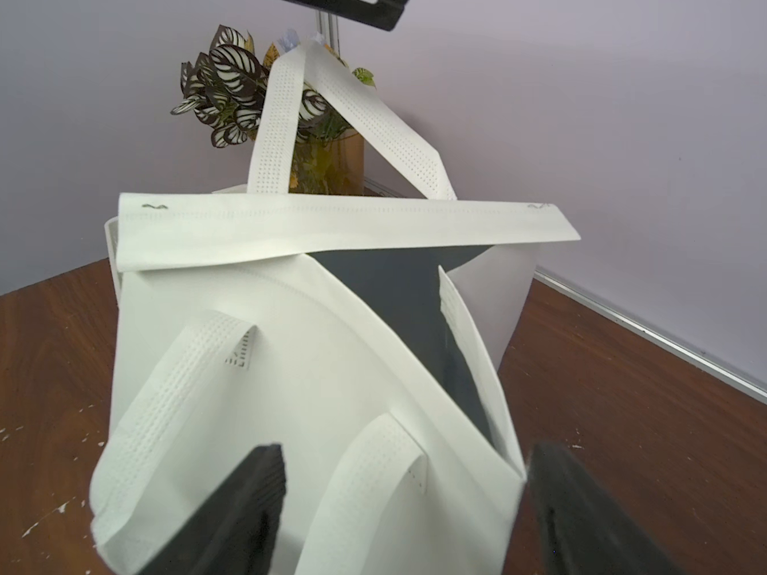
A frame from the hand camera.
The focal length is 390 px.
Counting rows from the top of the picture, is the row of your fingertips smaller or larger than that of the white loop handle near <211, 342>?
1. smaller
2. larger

2

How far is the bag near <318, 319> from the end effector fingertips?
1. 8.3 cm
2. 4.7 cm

1

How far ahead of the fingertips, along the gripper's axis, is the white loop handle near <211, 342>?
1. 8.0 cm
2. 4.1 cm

1

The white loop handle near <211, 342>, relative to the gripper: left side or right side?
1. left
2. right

1

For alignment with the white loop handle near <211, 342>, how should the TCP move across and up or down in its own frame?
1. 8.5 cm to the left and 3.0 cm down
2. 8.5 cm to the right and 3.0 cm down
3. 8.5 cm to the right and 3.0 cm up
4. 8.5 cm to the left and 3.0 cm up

1

